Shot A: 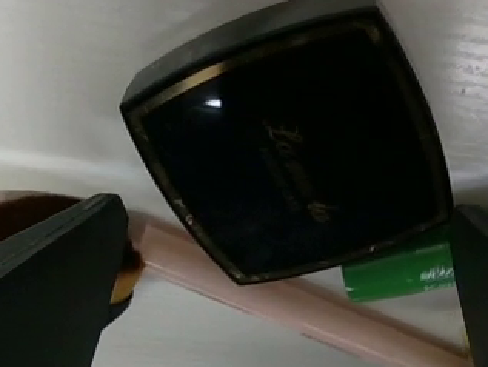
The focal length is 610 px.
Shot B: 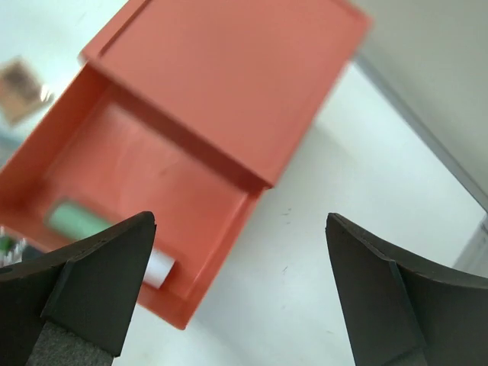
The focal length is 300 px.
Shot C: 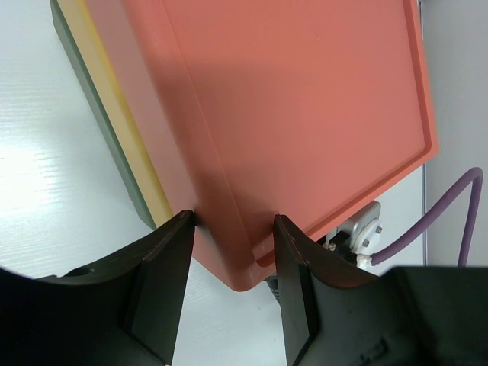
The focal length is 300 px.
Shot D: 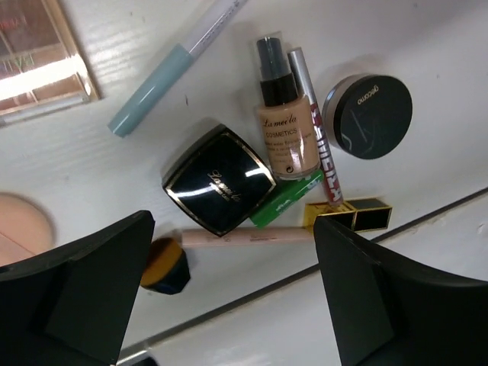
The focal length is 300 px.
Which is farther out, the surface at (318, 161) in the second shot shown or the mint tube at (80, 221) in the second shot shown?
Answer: The surface at (318, 161) in the second shot shown.
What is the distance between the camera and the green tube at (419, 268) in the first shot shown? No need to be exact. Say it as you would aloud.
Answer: Sixteen centimetres.
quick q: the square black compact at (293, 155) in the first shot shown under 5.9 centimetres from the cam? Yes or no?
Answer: No.
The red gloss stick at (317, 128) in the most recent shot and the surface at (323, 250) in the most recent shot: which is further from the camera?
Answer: The red gloss stick at (317, 128) in the most recent shot.
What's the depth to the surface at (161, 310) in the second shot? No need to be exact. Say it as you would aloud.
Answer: Twenty-four centimetres.
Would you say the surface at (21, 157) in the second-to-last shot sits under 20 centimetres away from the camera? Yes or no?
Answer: No.
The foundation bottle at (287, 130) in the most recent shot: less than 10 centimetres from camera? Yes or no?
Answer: No.
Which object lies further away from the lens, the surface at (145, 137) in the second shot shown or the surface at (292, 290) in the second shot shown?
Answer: The surface at (292, 290) in the second shot shown.
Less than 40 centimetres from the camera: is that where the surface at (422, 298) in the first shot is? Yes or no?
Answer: Yes.
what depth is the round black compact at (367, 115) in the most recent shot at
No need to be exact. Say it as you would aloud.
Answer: Twenty-two centimetres.
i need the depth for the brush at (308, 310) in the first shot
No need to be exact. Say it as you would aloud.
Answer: Eighteen centimetres.
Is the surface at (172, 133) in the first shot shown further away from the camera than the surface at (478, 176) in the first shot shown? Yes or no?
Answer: No.
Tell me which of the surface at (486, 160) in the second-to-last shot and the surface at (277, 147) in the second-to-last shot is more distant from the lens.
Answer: The surface at (486, 160) in the second-to-last shot.
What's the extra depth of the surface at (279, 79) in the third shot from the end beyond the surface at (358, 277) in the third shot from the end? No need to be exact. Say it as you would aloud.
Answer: Sixteen centimetres.
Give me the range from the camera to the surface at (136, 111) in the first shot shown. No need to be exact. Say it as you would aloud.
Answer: Fourteen centimetres.
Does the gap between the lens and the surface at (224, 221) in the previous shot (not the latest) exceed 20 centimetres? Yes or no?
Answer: No.
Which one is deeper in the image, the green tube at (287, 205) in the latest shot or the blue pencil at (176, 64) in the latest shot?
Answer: The green tube.
